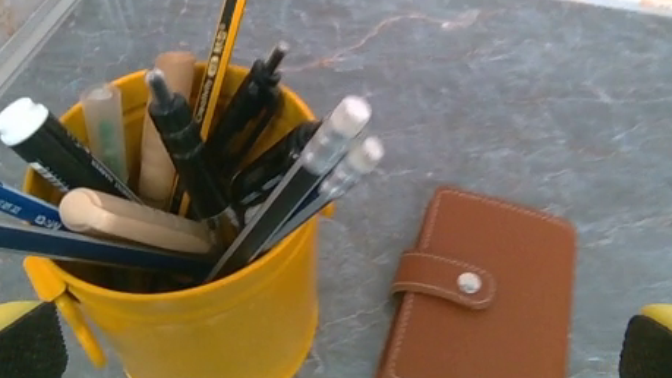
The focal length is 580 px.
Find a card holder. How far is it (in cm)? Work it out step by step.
Position in the image: (478, 314)
Opposite edges: (397, 300), (570, 332)
Size in the image = sqrt((570 - 397)**2 + (332 - 300)**2) = 176 px
True size ~ 7.6 cm
Distance = focal length * true size / size in the image = 580 * 7.6 / 176 = 25.0 cm
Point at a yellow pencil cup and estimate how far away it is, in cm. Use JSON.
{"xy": [218, 336], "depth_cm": 18.3}
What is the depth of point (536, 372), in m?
0.237
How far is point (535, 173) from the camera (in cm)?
33.1
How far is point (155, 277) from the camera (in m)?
0.190
